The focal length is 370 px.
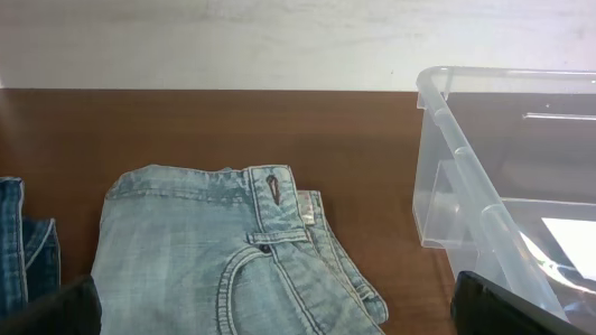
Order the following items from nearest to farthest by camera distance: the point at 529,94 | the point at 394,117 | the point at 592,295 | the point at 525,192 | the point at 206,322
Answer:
the point at 206,322, the point at 592,295, the point at 529,94, the point at 525,192, the point at 394,117

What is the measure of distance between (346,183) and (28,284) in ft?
1.001

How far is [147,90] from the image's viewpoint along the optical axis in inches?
24.70

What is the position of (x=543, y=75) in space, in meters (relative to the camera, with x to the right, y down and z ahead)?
(0.208, -0.078, 0.317)

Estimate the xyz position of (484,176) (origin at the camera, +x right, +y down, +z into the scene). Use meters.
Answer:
(0.101, 0.005, 0.203)

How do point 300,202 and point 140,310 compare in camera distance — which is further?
point 300,202

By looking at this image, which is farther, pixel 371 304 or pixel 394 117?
pixel 394 117

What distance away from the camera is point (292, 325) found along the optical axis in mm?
231

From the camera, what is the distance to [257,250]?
11.11 inches

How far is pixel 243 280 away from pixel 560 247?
27.7 cm

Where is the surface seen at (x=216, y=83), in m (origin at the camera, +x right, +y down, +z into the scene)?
(-0.141, -0.146, 0.624)

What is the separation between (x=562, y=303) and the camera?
28.3cm

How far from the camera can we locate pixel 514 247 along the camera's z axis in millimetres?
162

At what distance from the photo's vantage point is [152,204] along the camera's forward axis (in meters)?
0.299

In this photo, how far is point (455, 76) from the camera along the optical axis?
0.324 meters

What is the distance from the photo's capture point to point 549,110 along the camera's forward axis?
0.329 m

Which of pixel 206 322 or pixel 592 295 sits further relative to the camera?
pixel 592 295

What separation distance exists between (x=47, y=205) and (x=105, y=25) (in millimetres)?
337

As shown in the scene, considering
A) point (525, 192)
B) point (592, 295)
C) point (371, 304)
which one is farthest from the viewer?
point (525, 192)

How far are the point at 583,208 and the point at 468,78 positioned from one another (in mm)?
182

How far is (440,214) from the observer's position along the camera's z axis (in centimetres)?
30.6

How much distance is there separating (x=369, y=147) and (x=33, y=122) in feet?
1.634

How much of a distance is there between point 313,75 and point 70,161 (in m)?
0.385
